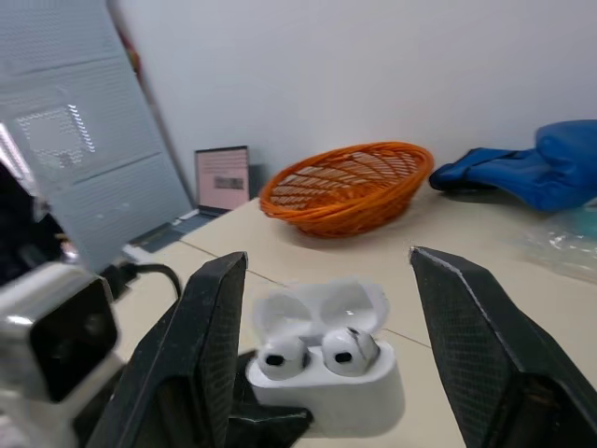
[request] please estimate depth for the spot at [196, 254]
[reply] Somewhere near 0.647 meters.
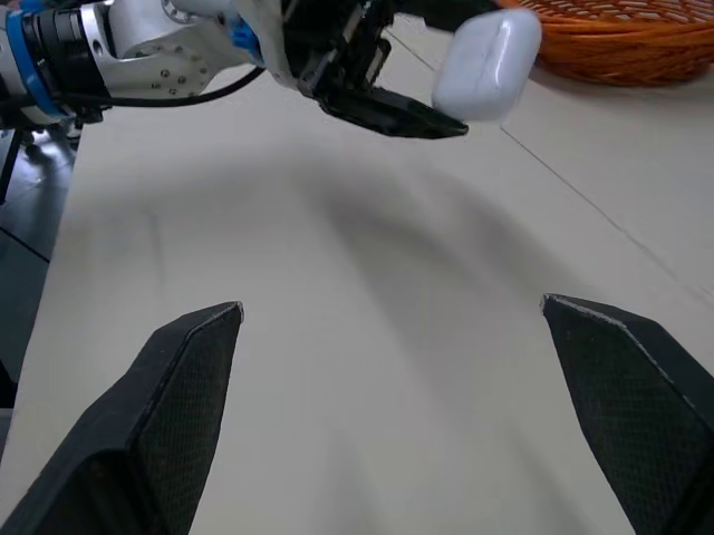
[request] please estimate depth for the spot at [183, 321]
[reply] Somewhere near 0.083 meters.
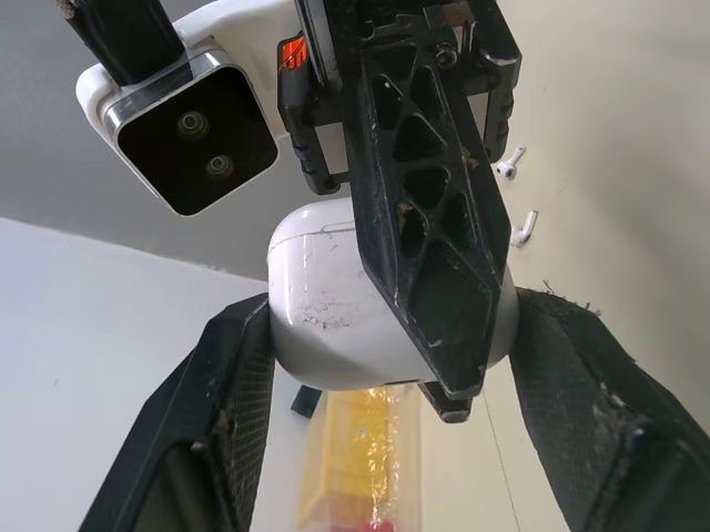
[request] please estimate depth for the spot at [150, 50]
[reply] Somewhere near 0.113 meters.
